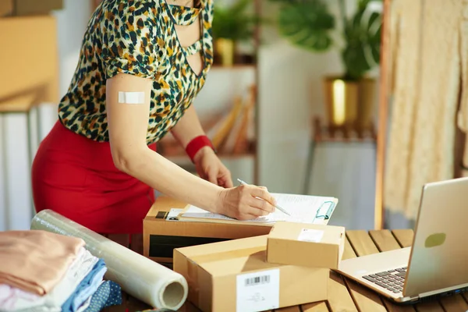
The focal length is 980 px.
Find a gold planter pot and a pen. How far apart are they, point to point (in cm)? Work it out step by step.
Gold planter pot: pixel (349, 102), depth: about 375.3 cm
Pen: pixel (275, 206), depth: about 180.4 cm
Difference across the image: about 47.3 cm
Depth difference = 375.3 - 180.4 = 194.9 cm
Total distance = sqrt(difference across the image^2 + depth difference^2) = sqrt(47.3^2 + 194.9^2) = 200.6 cm
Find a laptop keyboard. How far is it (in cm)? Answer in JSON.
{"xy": [389, 279], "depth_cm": 173.2}
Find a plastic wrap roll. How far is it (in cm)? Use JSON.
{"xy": [123, 264], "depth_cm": 164.8}
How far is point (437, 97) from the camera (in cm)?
291.3
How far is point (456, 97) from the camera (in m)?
2.819
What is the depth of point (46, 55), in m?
3.514
